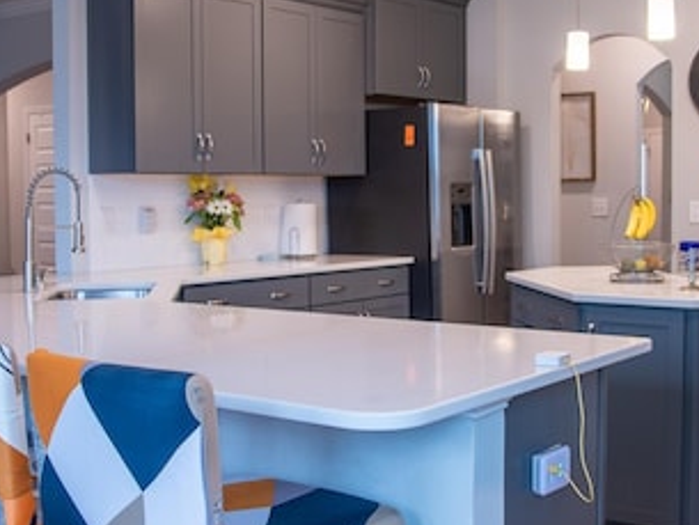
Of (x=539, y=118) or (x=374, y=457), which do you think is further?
(x=539, y=118)

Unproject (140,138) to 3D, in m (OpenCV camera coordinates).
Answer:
(-0.92, -0.55, 4.60)

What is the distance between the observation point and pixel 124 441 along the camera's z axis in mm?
1558

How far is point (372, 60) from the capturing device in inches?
226

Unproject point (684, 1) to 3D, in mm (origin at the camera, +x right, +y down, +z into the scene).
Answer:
(1869, -1459, 5638)

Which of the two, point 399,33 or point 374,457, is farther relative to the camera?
point 399,33

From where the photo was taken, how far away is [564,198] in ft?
25.7

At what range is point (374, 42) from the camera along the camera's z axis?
18.8ft

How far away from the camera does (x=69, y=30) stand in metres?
4.67

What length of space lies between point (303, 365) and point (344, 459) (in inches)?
8.9

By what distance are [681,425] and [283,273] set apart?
7.03 ft

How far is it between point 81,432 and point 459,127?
423 centimetres

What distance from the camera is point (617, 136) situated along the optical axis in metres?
7.64

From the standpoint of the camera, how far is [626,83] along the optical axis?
7588mm

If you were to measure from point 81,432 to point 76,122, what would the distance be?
332cm

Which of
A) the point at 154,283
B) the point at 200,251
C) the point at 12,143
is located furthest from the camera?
the point at 12,143

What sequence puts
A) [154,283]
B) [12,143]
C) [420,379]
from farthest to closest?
[12,143]
[154,283]
[420,379]

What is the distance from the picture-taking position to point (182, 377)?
149 centimetres

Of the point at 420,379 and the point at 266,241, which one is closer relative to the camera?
the point at 420,379

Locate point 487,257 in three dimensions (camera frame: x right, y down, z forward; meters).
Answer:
(0.77, -0.03, 5.75)

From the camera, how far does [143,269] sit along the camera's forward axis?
4935 mm

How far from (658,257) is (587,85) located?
4037 mm

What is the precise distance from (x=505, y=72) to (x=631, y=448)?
128 inches
